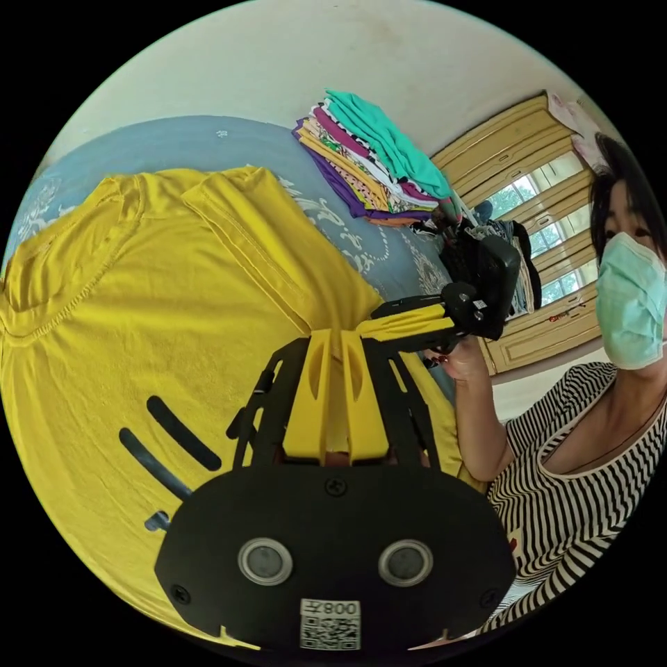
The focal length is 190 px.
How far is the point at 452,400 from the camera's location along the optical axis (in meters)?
0.41

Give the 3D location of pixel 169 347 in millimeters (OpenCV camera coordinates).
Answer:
(-158, 8, 142)

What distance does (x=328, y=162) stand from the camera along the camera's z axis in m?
0.41

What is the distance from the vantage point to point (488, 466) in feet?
1.08

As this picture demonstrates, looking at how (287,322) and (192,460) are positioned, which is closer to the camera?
(192,460)

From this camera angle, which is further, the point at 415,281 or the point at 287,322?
the point at 415,281

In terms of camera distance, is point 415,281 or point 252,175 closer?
point 252,175

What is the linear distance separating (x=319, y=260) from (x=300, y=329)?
0.381ft

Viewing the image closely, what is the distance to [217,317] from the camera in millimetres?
180

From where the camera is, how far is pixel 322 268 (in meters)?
0.28

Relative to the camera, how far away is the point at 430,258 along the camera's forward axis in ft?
2.34

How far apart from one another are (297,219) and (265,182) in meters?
0.10

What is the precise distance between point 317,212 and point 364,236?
0.442 feet

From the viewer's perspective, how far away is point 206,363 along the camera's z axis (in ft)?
0.53

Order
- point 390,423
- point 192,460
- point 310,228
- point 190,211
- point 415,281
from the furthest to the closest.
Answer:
1. point 415,281
2. point 310,228
3. point 190,211
4. point 192,460
5. point 390,423

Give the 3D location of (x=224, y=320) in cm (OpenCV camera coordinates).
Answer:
(-11.9, -1.9, 18.5)

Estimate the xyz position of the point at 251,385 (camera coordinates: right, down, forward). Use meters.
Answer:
(-0.088, 0.047, 0.183)

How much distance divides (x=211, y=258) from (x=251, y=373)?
143mm

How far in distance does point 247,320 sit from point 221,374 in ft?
0.21

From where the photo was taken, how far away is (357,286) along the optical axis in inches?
12.20

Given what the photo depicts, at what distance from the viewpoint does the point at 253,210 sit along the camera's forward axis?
224mm

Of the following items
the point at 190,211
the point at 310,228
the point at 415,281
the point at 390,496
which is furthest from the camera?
the point at 415,281

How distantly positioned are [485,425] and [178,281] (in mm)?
575
